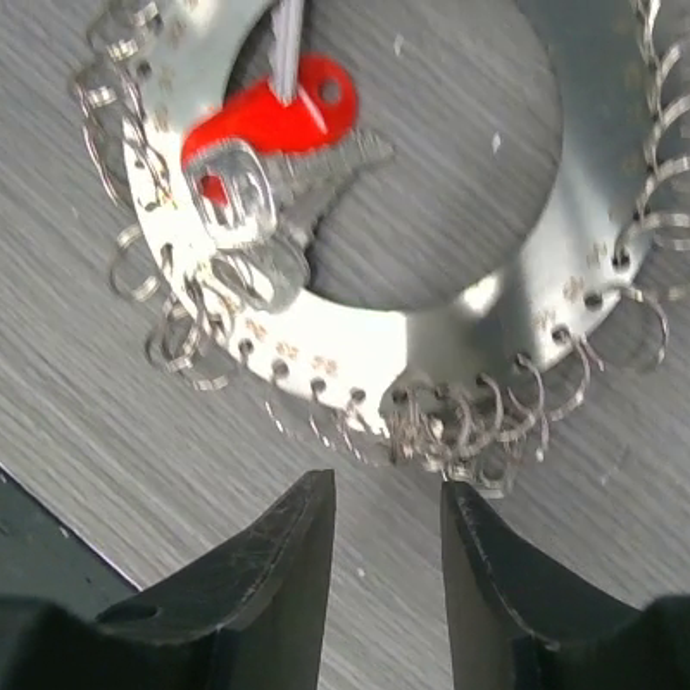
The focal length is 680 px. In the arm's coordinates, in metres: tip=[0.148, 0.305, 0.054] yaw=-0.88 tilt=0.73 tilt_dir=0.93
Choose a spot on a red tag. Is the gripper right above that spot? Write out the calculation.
Red tag: at (321, 112)
Spot straight below the gripper: (415, 453)
Offset right in the picture ≈ -0.024 m
Offset up in the picture ≈ 0.089 m
Picture right, in the arm's axes = (cos(yaw), sin(yaw)) = (cos(-0.88), sin(-0.88)) = (0.637, -0.771)
Picture up, in the arm's axes = (-sin(yaw), cos(yaw)) = (0.771, 0.637)
Move = offset right × picture right + offset up × picture up = -0.024 × (0.637, -0.771) + 0.089 × (0.771, 0.637) = (0.053, 0.075) m
New position = tip + move = (0.148, 0.305) + (0.053, 0.075) = (0.201, 0.380) m
Length of the move = √(0.053² + 0.075²) = 0.092 m
Lined up (within 0.02 m)? 0.092 ≥ 0.02, so no
